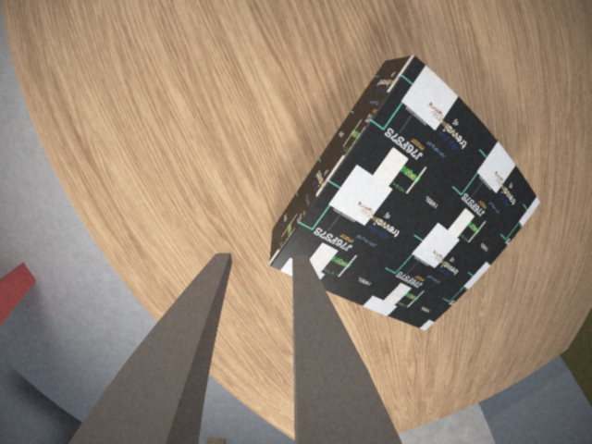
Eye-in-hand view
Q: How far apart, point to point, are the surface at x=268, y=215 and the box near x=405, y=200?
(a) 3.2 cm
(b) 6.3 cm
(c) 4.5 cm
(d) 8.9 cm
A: (d)
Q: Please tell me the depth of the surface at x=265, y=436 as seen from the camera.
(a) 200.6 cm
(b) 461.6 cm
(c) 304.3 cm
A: (a)
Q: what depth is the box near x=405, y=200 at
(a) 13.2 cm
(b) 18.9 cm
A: (a)
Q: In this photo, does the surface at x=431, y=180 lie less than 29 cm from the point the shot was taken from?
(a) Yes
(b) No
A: (a)
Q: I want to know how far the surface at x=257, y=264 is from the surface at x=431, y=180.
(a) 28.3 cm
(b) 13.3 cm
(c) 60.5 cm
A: (b)
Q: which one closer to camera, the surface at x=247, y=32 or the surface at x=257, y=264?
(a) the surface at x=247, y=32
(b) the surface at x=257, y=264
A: (a)
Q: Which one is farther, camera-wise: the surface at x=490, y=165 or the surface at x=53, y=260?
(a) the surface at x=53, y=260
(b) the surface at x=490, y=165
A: (a)
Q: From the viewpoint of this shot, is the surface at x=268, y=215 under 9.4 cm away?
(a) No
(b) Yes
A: (a)
